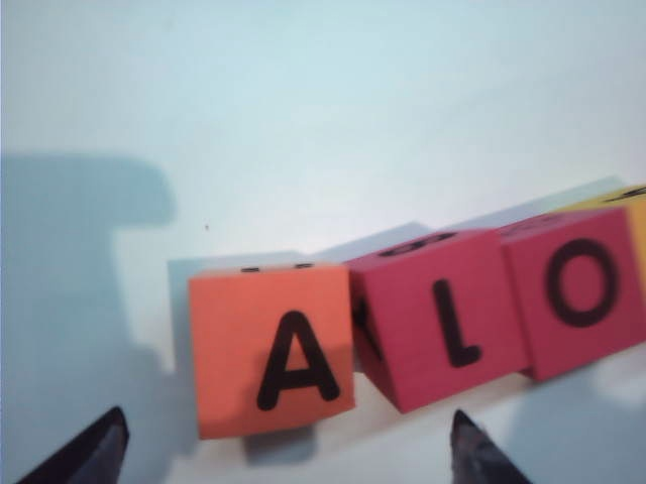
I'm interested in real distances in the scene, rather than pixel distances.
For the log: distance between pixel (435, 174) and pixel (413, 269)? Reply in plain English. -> The distance of pixel (435, 174) from pixel (413, 269) is about 72 mm.
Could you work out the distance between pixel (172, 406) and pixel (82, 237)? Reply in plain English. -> Straight-line distance, pixel (172, 406) to pixel (82, 237): 79 mm.
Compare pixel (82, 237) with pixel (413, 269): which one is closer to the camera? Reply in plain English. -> In the comparison between pixel (82, 237) and pixel (413, 269), the closer to the camera is pixel (413, 269).
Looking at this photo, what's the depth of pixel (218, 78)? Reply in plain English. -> Pixel (218, 78) has a depth from the camera of 193 mm.
